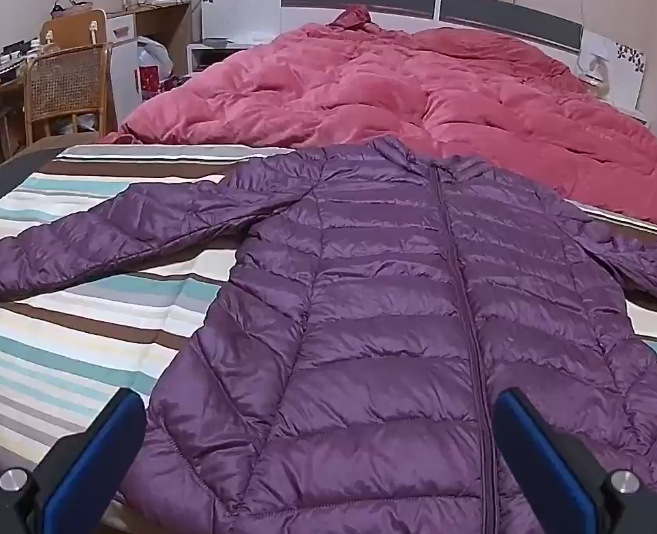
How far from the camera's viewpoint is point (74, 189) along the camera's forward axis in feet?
1.892

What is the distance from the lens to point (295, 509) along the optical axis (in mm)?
202

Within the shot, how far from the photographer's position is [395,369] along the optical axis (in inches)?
10.31

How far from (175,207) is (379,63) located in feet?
3.388

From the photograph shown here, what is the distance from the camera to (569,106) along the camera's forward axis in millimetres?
1064

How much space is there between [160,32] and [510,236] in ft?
9.032

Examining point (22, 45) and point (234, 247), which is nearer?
point (234, 247)

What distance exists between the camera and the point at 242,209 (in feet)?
1.567

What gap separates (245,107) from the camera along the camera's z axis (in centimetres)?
80.4

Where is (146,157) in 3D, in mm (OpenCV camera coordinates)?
(-325, -199, 679)

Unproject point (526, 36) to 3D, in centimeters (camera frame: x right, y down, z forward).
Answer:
(118.4, -137.1, 199.5)

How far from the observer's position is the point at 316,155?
1.800 feet

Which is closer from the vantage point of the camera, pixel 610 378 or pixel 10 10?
pixel 610 378

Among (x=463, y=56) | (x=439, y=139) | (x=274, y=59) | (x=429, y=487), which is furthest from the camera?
(x=463, y=56)

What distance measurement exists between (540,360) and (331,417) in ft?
0.541

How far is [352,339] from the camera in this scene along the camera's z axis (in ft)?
0.930

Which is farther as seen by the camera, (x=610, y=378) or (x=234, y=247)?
(x=234, y=247)

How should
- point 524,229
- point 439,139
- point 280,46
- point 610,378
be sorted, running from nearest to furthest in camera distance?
point 610,378 < point 524,229 < point 439,139 < point 280,46

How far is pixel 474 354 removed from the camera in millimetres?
277

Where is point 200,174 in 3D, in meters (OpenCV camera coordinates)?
(-0.204, -0.149, 0.630)

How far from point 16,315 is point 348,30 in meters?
2.032

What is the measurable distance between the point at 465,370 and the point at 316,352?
0.102 meters

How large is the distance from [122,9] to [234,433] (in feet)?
9.859
